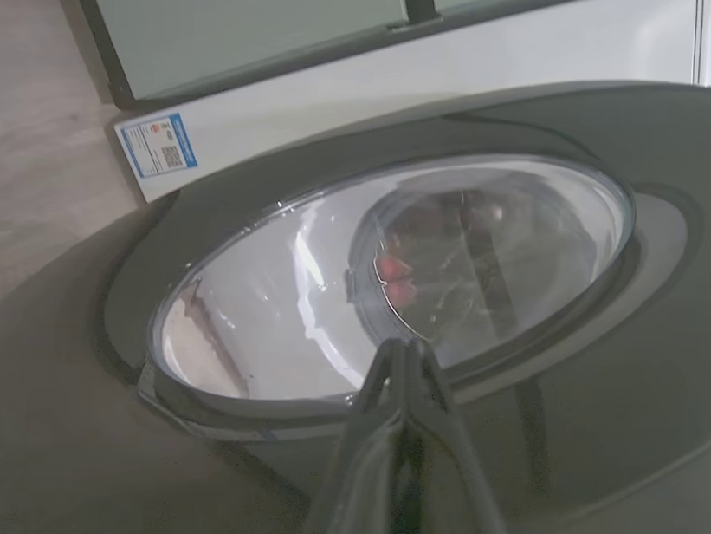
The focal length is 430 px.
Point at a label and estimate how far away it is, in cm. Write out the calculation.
Position in the image: (155, 140)
Edges: (152, 119), (165, 172)
Span in pixels = sqrt((165 - 152)^2 + (172 - 119)^2) = 55 px
Real span ≈ 7.1 cm
Depth = focal length * real span / span in pixels = 430 * 7.1 / 55 = 55.5 cm
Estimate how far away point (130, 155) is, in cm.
59.9
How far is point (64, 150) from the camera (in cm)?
55.5
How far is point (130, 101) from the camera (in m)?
0.56
